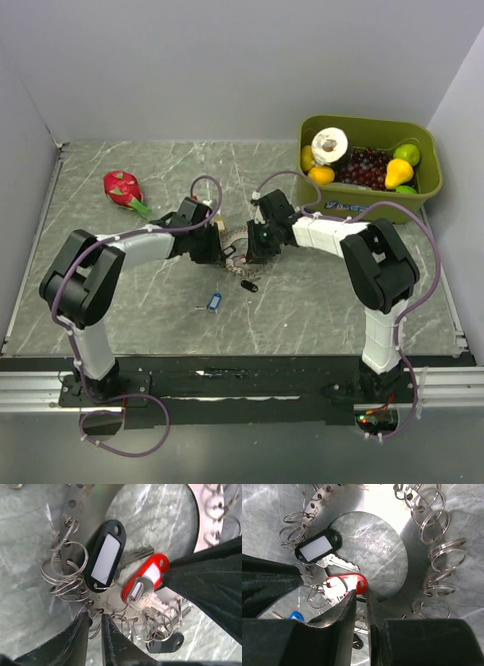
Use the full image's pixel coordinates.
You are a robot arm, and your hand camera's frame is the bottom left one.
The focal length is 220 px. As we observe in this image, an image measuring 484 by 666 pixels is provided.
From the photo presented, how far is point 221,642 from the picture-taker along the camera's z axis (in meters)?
0.27

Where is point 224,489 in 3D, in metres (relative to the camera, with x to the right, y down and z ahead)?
(0.083, -0.068, 0.191)

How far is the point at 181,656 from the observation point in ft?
0.78

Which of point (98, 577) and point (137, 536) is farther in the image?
point (137, 536)

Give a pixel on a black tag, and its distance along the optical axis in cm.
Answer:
(105, 554), 14.2 cm

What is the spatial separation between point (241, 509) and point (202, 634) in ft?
0.42

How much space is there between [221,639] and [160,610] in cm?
11.8

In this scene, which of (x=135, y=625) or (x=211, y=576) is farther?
(x=135, y=625)

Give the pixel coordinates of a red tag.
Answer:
(152, 573)

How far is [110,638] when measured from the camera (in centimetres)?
9.5

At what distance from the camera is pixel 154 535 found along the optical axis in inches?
6.65

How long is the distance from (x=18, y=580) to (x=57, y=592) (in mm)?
25

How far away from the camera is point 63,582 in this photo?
138 millimetres

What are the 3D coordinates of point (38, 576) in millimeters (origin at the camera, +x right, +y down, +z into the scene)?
(-50, 1, 134)

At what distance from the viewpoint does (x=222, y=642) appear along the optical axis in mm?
271

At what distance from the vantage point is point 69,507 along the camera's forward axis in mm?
131

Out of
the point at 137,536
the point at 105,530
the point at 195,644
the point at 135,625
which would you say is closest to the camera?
the point at 105,530

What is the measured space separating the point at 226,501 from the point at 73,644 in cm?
17.6

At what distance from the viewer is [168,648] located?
0.719ft
